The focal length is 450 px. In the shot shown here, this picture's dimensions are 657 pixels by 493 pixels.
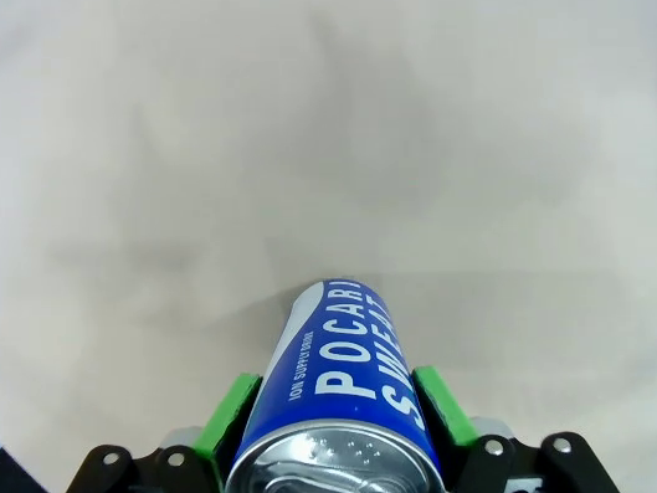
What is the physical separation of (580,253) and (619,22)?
0.452 feet

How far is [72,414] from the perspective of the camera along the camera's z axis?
0.23m

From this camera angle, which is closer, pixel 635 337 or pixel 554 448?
pixel 554 448

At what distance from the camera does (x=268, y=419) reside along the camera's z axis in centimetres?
10.0

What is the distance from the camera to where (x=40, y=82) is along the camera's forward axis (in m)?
0.20

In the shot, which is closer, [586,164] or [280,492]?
[280,492]

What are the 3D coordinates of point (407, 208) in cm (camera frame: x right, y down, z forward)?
(3.8, -1.9, 21.6)

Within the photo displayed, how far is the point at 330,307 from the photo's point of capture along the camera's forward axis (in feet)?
0.56

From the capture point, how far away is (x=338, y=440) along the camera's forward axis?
9.3 cm

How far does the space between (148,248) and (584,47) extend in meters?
0.26

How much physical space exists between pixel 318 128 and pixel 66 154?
135 mm

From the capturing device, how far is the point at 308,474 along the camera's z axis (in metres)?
0.09

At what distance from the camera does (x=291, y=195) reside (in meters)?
0.21

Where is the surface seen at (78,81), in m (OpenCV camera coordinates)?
(-0.132, -0.089, 0.203)

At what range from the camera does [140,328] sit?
226mm

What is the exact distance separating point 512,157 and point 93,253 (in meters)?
0.22

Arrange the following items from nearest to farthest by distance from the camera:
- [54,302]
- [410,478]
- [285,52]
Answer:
[410,478], [285,52], [54,302]

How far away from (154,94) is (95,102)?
35 mm

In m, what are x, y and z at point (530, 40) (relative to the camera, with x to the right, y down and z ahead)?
(0.104, -0.108, 0.200)

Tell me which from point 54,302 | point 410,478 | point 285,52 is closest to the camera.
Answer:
point 410,478

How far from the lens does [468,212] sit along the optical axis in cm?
21.6

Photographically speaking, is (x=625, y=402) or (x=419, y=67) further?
(x=625, y=402)
